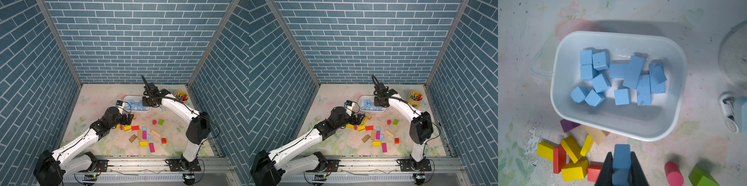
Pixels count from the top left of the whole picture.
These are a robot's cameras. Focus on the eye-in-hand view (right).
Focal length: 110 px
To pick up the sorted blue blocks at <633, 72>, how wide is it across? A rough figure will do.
3 centimeters.
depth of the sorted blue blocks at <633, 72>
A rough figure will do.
22 centimeters.
